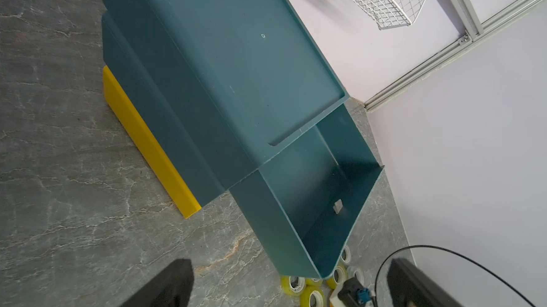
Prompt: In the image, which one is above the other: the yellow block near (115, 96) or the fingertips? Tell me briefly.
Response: In the image, the yellow block near (115, 96) is above the fingertips.

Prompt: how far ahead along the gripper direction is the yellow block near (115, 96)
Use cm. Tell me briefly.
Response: 20.5 cm more.

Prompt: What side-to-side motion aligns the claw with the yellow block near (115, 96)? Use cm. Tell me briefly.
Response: I'd say 21.9 cm left.

